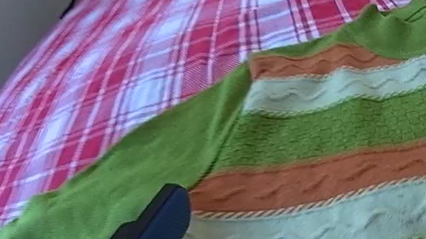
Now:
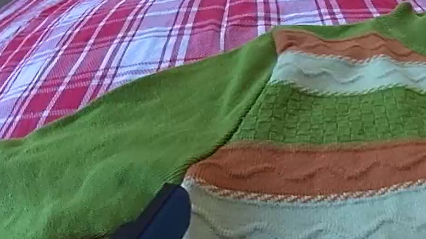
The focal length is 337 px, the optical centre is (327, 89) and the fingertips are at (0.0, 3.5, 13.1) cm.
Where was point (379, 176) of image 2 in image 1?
[328, 188]
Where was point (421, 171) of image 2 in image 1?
[364, 181]
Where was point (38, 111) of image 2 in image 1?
[66, 162]
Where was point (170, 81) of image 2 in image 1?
[167, 121]
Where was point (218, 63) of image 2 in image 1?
[206, 98]
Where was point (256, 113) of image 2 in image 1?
[231, 143]
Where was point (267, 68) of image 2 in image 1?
[242, 98]
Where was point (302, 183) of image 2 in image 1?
[267, 199]
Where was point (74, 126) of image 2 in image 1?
[97, 173]
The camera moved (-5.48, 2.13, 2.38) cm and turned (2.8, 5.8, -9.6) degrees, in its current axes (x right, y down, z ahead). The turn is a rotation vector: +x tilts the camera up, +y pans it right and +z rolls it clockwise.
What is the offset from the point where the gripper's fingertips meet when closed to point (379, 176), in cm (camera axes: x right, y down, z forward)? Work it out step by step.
In image 1: (328, 188)
Lens distortion: small
With the camera's turn undone = (328, 188) rotated by (-2.8, -5.8, 9.6) degrees = (275, 203)
Parallax in x = 275 − 379 = -104 px
Pixels from centre = 275 − 327 = -52 px
Depth = (focal length × move right − pixels from centre × move ahead) / parallax = (337 × (-5.48) − (-52) × 2.38) / (-104) = (-1846.76 − (-123.76)) / (-104) = -1723 / (-104) = 16.6 cm
Right of the camera = (x − centre x) × depth / focal length = (379 − 327) × 16.6 / 337 = 2.6 cm
Down from the camera = (y − centre y) × depth / focal length = (176 − 89) × 16.6 / 337 = 4.3 cm
Offset = (right, down, depth) − fingertips = (2.6, 4.3, 16.6) − (0.0, 3.5, 13.1) = (2.6, 0.8, 3.5) cm
If I closed now, would that point be between the fingertips? no
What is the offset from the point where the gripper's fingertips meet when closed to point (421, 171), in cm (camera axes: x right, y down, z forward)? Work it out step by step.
In image 1: (364, 181)
Lens distortion: small
With the camera's turn undone = (364, 181) rotated by (-2.8, -5.8, 9.6) degrees = (313, 201)
Parallax in x = 313 − 421 = -108 px
Pixels from centre = 313 − 327 = -14 px
Depth = (focal length × move right − pixels from centre × move ahead) / parallax = (337 × (-5.48) − (-14) × 2.38) / (-108) = (-1846.76 − (-33.32)) / (-108) = -1813.44 / (-108) = 16.8 cm
Right of the camera ≈ 5.0 cm
Down from the camera ≈ 4.3 cm
Offset = (right, down, depth) − fingertips = (5.0, 4.3, 16.8) − (0.0, 3.5, 13.1) = (5.0, 0.8, 3.7) cm
If I closed now, would that point be between the fingertips? no
